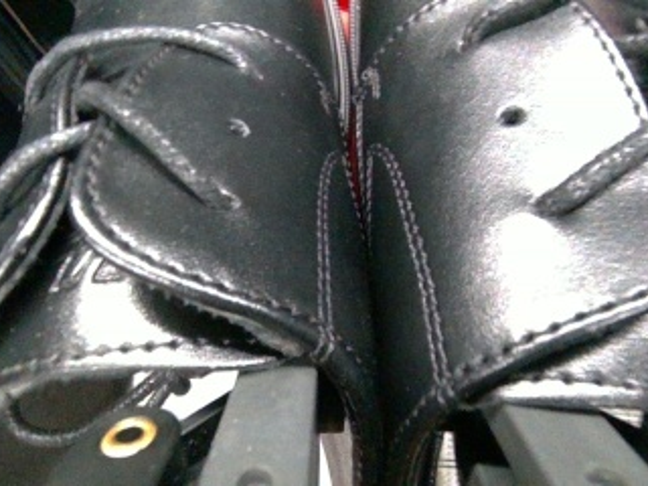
Q: What's the depth of pixel [521, 284] in this frame, in cm?
A: 6.3cm
Q: Pixel [288, 375]: more than 5cm from the lens or not?
A: yes
Q: From this vantage point, how far off is pixel [501, 266], in cm?
A: 6.6cm
Q: For the log: distance between pixel [551, 300] and pixel [288, 375], in cm?
A: 3.9cm
Q: depth from camera for pixel [630, 239]
Answer in cm.
A: 6.1cm
